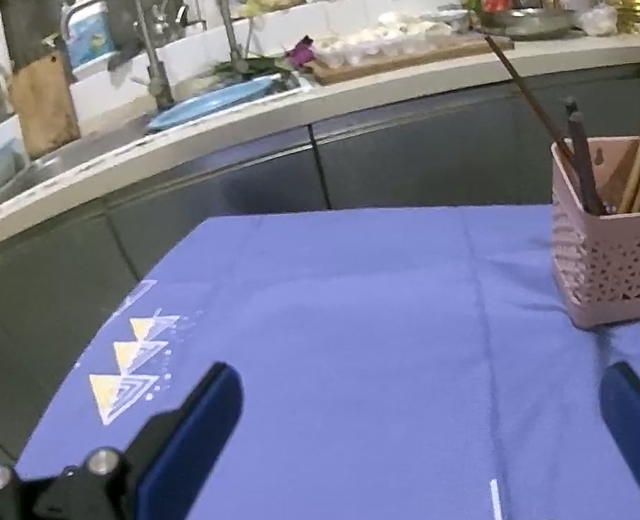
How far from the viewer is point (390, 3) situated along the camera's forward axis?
3.432 feet

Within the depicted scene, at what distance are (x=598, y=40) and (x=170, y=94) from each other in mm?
1002

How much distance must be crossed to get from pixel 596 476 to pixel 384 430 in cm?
13.8

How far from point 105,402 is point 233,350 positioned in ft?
0.45

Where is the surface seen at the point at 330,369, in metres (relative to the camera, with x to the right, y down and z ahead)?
(0.006, 0.083, 0.326)

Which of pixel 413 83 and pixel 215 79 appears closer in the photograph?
pixel 413 83

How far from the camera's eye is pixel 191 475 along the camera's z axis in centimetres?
8.7

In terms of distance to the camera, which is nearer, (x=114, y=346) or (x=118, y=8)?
(x=114, y=346)

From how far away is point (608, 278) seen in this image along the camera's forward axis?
0.831 ft

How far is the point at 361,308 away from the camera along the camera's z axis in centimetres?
37.5

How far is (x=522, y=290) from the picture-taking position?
13.32 inches

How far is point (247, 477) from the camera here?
0.27 meters

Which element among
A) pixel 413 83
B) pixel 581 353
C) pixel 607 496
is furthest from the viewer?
pixel 413 83

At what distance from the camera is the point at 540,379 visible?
0.26 m

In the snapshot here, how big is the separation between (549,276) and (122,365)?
0.41 m

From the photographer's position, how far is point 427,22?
0.77 m

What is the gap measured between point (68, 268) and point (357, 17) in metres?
0.93

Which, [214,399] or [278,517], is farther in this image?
[278,517]

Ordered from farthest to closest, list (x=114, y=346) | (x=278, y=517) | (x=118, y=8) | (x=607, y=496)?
(x=118, y=8)
(x=114, y=346)
(x=278, y=517)
(x=607, y=496)

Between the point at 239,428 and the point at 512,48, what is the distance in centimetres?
80.4

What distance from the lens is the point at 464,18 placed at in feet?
2.68

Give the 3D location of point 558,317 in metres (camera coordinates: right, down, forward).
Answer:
(0.183, 0.046, 0.302)

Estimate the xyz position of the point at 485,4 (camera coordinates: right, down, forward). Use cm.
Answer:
(42.7, -72.1, 100.7)
